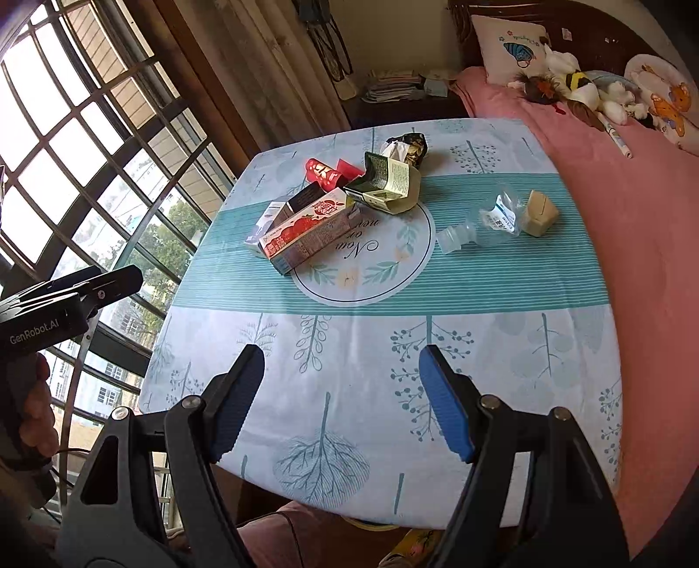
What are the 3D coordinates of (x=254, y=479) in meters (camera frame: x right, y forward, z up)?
(-0.096, 0.218, -0.224)

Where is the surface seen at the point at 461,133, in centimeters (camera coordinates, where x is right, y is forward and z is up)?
(22.9, 43.1, 26.7)

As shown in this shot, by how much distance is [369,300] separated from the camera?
302 millimetres

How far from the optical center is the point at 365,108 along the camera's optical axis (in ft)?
3.475

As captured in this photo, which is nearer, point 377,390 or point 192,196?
point 377,390

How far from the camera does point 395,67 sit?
107.0 centimetres

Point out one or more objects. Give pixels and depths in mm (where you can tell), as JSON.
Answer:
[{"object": "printed circle", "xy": [362, 266], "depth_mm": 332}, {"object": "bed", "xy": [633, 218]}, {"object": "strawberry carton", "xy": [305, 231], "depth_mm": 344}, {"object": "crushed clear bottle", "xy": [485, 223]}, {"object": "tabletop", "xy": [349, 331], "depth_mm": 289}]

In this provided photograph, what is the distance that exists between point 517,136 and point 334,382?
523 millimetres

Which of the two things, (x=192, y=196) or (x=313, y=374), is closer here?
(x=313, y=374)

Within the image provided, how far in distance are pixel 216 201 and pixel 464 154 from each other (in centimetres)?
81.9

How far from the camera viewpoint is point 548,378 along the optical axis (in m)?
0.186

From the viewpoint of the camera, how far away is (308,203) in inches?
16.74

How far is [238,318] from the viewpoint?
1.154ft

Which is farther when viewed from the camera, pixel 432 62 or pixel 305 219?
pixel 432 62

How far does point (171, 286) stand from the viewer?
2.265ft

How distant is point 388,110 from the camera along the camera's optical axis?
103.0cm

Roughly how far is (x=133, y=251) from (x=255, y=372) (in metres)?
0.700

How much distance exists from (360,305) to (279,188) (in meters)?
0.322
